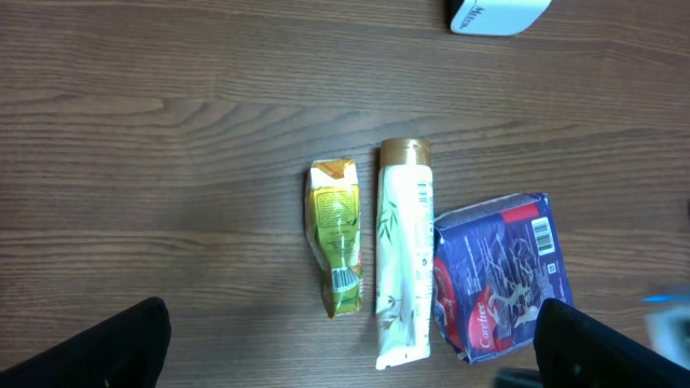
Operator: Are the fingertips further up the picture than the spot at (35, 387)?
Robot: Yes.
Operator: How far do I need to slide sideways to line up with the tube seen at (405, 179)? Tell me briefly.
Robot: 5.3 centimeters right, roughly.
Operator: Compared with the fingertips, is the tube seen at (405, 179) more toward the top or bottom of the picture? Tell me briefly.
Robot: The tube seen at (405, 179) is nearer the top of the picture than the fingertips.
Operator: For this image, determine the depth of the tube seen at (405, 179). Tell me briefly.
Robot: Around 30.8 centimeters.
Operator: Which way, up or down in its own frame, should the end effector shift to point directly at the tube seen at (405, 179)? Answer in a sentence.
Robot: You'd move down.
